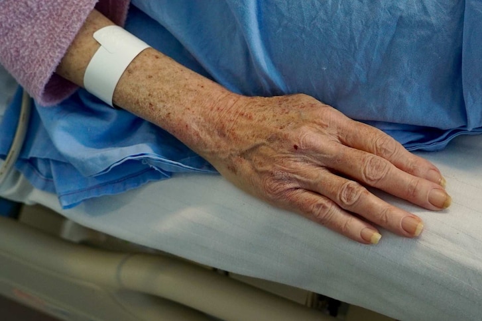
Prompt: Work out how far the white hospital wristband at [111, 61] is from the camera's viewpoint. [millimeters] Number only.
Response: 468

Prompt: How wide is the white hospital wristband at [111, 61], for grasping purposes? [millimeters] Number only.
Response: 25

